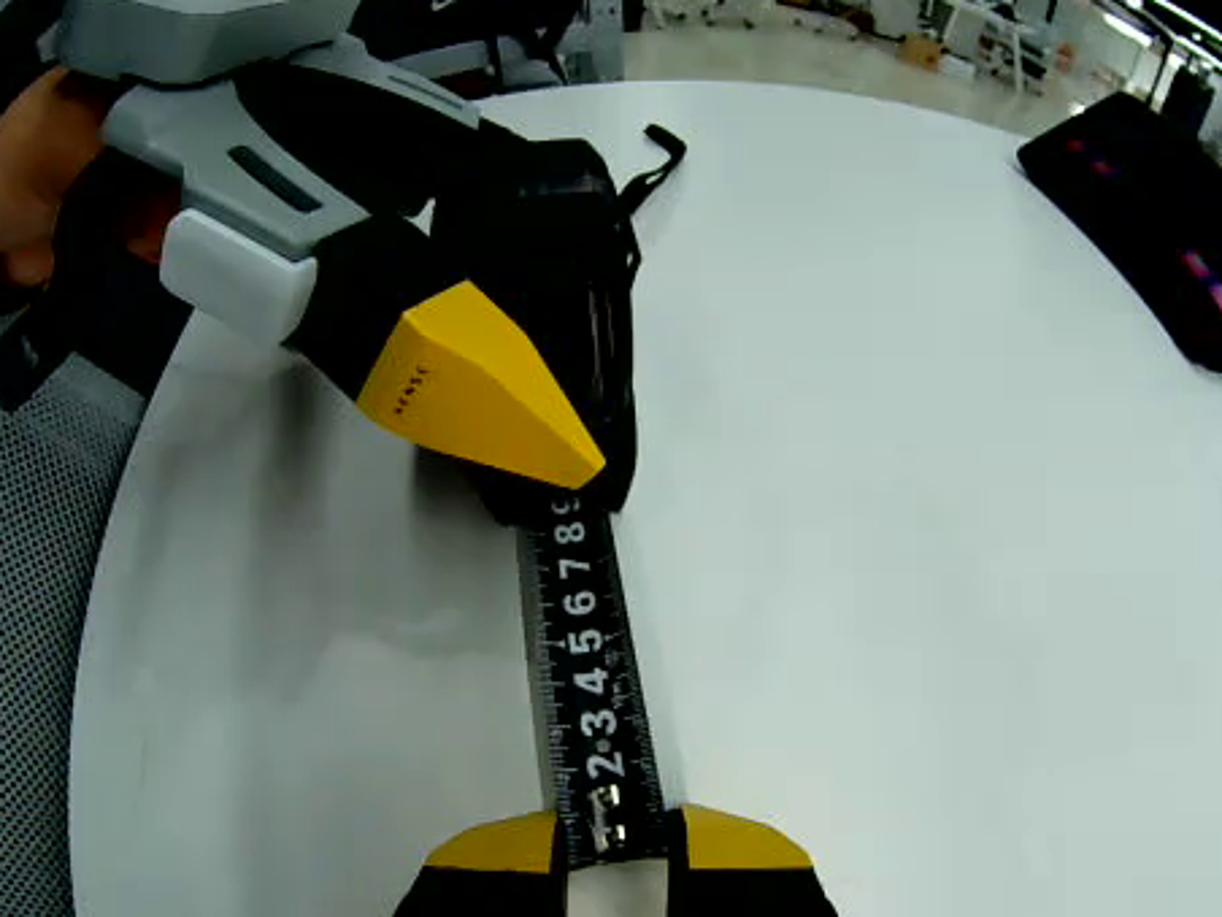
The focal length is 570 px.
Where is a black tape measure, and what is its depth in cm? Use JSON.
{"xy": [588, 688], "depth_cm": 11.8}
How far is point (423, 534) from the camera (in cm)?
16.4
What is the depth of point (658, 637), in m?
0.146
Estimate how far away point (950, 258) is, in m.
0.226
